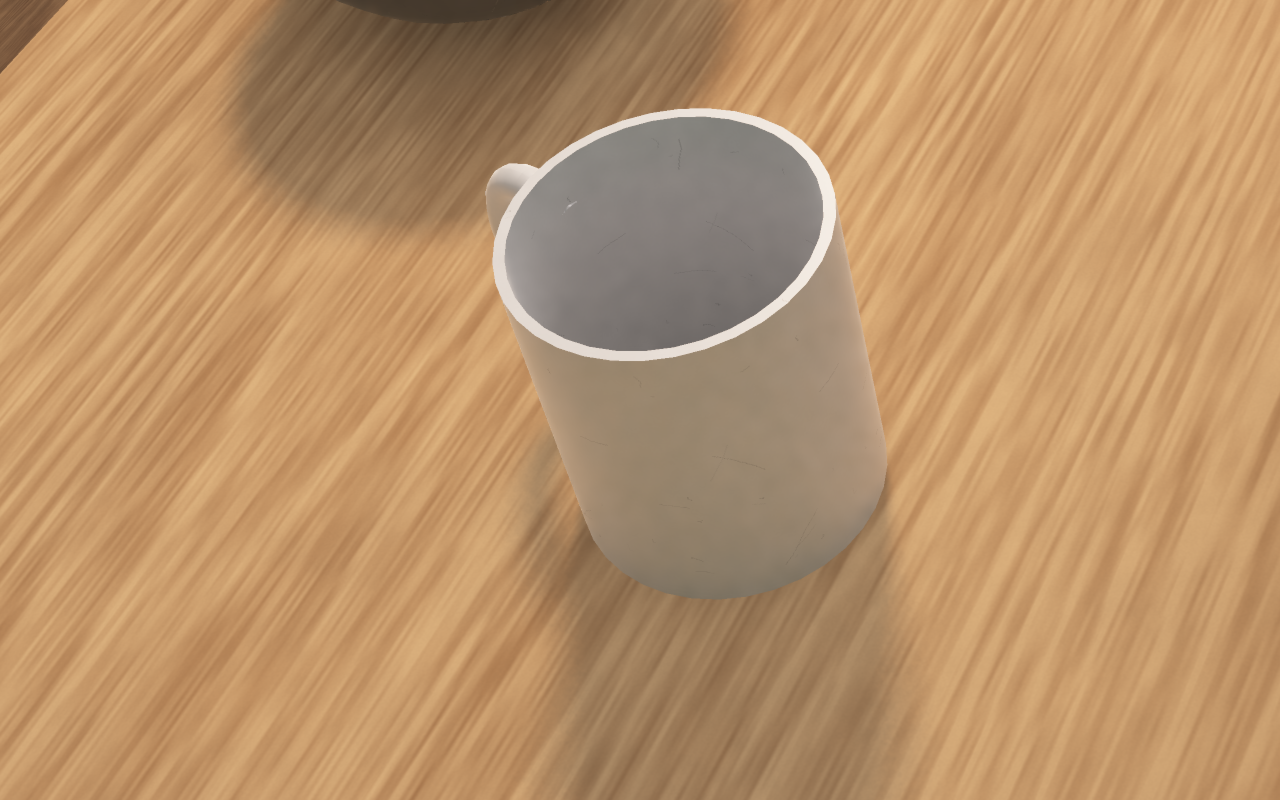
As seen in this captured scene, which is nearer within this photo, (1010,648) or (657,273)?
(1010,648)

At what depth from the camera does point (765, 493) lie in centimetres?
54.8

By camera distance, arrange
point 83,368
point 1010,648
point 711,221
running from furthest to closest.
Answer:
point 83,368, point 711,221, point 1010,648

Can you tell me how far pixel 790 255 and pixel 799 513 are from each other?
0.071 meters

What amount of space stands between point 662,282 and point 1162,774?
186 mm

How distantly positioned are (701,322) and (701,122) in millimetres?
75

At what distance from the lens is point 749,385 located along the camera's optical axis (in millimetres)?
520

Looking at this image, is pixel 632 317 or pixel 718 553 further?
pixel 632 317

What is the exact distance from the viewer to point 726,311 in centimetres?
61.3

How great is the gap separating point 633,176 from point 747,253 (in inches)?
1.60

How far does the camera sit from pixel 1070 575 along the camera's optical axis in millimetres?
560

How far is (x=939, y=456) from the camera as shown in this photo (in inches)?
23.35

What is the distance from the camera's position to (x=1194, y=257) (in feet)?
2.032

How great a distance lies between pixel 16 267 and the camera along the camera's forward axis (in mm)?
724

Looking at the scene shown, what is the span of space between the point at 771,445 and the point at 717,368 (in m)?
0.034

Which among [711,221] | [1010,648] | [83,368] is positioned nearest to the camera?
[1010,648]

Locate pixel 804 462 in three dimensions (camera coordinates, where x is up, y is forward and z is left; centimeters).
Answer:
(-1.5, 54.8, -4.0)

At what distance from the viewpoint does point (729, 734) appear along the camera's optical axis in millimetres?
551

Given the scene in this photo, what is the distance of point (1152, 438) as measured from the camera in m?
0.582

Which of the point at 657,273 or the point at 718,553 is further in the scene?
the point at 657,273

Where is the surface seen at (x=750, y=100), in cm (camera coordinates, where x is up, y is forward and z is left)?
(9.4, 70.1, -3.5)

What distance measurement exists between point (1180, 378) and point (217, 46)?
365 millimetres

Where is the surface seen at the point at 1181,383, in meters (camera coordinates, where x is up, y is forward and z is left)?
(0.004, 0.592, -0.144)
